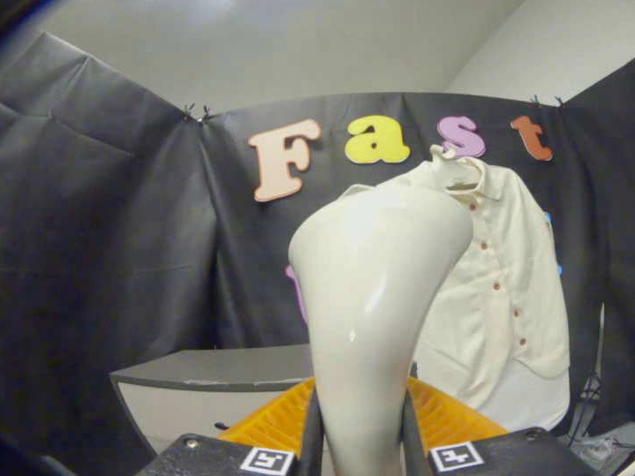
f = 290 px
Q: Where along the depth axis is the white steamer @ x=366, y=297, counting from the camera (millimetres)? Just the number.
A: 108
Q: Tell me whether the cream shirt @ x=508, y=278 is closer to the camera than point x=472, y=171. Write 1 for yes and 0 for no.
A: 1
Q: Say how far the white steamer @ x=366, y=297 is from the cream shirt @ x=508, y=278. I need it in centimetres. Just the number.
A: 54.7
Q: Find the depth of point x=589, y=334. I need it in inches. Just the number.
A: 28.2
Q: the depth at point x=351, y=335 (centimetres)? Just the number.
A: 10.6
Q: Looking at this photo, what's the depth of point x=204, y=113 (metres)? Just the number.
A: 1.114
